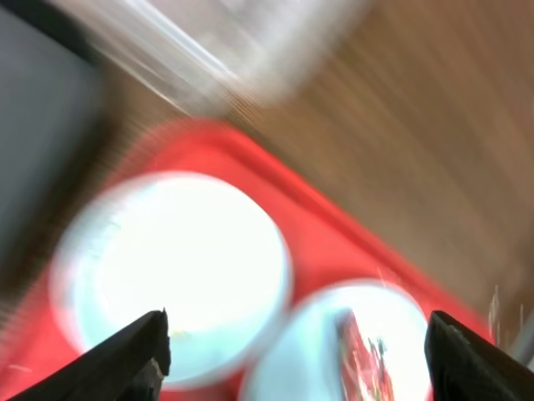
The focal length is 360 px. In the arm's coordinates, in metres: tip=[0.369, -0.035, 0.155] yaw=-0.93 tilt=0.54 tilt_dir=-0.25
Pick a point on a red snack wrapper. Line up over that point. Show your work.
Red snack wrapper: at (362, 363)
Where the gripper would land: (197, 224)
Gap right in the image ~ 0.142 m
Gap up in the image ~ -0.138 m
Image right, in the arm's axes = (cos(yaw), sin(yaw)) = (cos(-0.93), sin(-0.93)) = (0.598, -0.802)
Image up, in the arm's axes = (-sin(yaw), cos(yaw)) = (0.802, 0.598)
Move = gap right * image right + gap up * image up = 0.142 * (0.598, -0.802) + (-0.138) * (0.802, 0.598) = (-0.026, -0.196) m
Goal = tip + move = (0.369, -0.035) + (-0.026, -0.196) = (0.343, -0.231) m
Length of the move = sqrt((-0.026)**2 + (-0.196)**2) = 0.198 m
Lined up before moving (within 0.02 m)? 0.198 >= 0.02, so no
